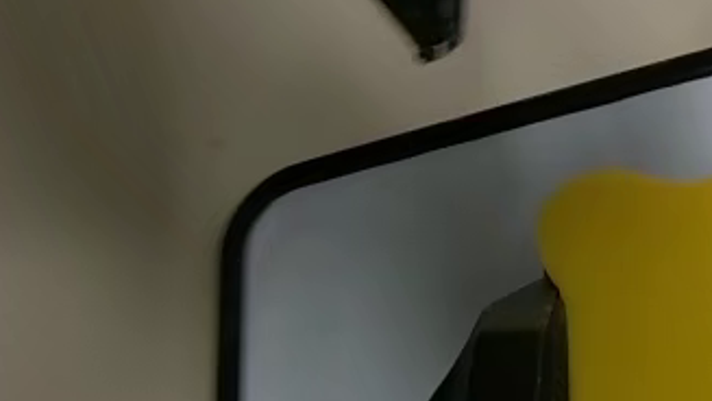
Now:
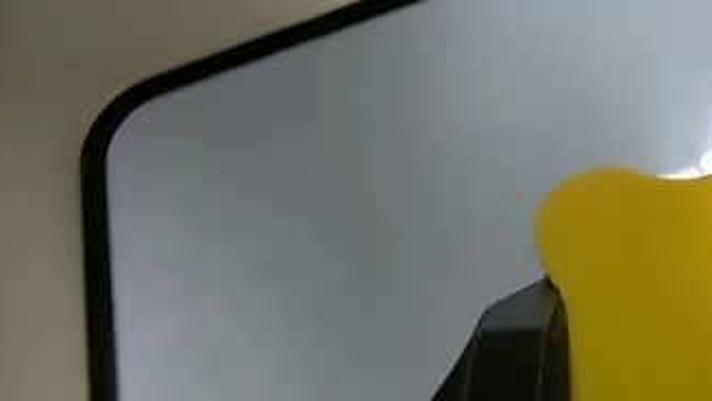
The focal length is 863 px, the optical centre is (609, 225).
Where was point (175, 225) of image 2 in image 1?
[311, 327]
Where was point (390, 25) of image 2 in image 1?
[550, 130]
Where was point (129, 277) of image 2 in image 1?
[260, 379]
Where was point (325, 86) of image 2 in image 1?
[477, 191]
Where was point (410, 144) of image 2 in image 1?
hidden
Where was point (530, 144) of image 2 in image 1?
hidden
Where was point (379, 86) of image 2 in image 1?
[535, 196]
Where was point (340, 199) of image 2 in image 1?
hidden
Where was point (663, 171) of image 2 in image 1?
out of view
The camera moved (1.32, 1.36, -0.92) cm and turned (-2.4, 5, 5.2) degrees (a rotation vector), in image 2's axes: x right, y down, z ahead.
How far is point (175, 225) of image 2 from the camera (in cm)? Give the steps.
In image 1: (311, 327)
Lens distortion: small
Corrected for the turn = (311, 327) rotated by (2.4, -5, -5.2) degrees = (235, 324)
Parallax in y = 324 - 225 = 99 px
Pixels from centre = 324 - 225 = 99 px
Depth = (focal length * move down - pixels from centre * move ahead) / parallax = (863 * 1.36 - 99 * (-0.92)) / 99 = (1173.68 - (-91.08)) / 99 = 1264.76 / 99 = 12.8 cm
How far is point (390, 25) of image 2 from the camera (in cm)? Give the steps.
In image 1: (550, 130)
Lens distortion: small
Corrected for the turn = (550, 130) rotated by (2.4, -5, -5.2) degrees = (463, 101)
Parallax in y = 101 - 25 = 76 px
Pixels from centre = 101 - 225 = -124 px
Depth = (focal length * move down - pixels from centre * move ahead) / parallax = (863 * 1.36 - (-124) * (-0.92)) / 76 = (1173.68 - 114.08) / 76 = 1059.6 / 76 = 13.9 cm
